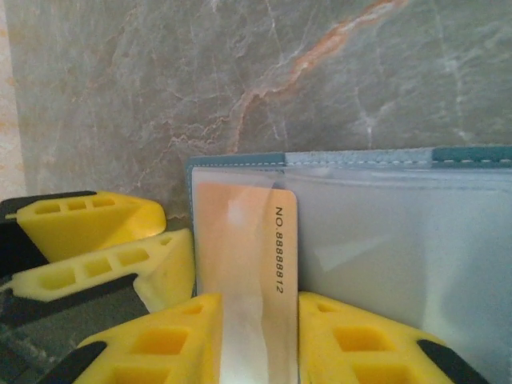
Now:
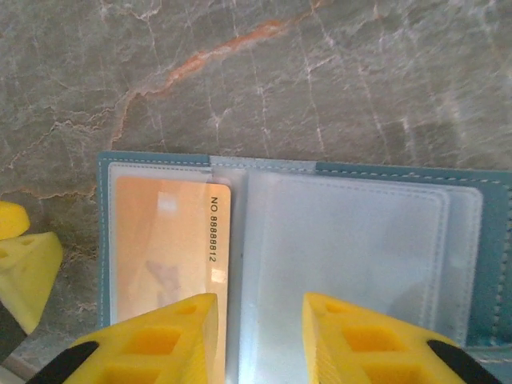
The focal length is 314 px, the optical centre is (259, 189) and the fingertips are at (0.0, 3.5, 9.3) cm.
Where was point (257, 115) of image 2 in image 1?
[447, 108]
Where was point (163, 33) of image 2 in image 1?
[286, 7]
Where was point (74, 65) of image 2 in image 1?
[188, 71]
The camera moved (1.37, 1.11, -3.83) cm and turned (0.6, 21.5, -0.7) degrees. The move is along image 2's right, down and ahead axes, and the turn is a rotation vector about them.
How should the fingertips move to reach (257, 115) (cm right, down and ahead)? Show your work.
Same point in image 1: (447, 108)
Lens distortion: small
Corrected for the turn = (447, 108) rotated by (-0.6, -21.5, 0.7) degrees = (312, 123)
Disparity in x = 312 - 257 = 55 px
Pixels from centre = 312 - 259 = 53 px
Depth = (focal length * move right - pixels from centre * move ahead) / disparity = (314 * 1.37 - 53 * (-3.83)) / 55 = (430.18 - (-202.99)) / 55 = 633.17 / 55 = 11.5 cm
Right of the camera = (x - centre x) * depth / focal length = (257 - 259) * 11.5 / 314 = -0.1 cm
Down from the camera = (y - centre y) * depth / focal length = (115 - 189) * 11.5 / 314 = -2.7 cm
Offset = (right, down, depth) - fingertips = (-0.1, -2.7, 11.5) - (0.0, 3.5, 9.3) = (-0.1, -6.2, 2.2) cm
Between the fingers? no
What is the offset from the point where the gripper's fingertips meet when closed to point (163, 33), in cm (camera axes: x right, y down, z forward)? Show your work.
Same point in image 1: (286, 7)
Lens distortion: small
Corrected for the turn = (286, 7) rotated by (-0.6, -21.5, 0.7) degrees = (168, 4)
Disparity in y = 4 - 33 = -29 px
Pixels from centre = 4 - 189 = -185 px
Depth = (focal length * move down - pixels from centre * move ahead) / disparity = (314 * 1.11 - (-185) * (-3.83)) / (-29) = (348.54 - 708.55) / (-29) = -360.01 / (-29) = 12.4 cm
Right of the camera = (x - centre x) * depth / focal length = (163 - 259) * 12.4 / 314 = -3.8 cm
Down from the camera = (y - centre y) * depth / focal length = (33 - 189) * 12.4 / 314 = -6.2 cm
Offset = (right, down, depth) - fingertips = (-3.8, -6.2, 12.4) - (0.0, 3.5, 9.3) = (-3.8, -9.7, 3.1) cm
Between the fingers? no
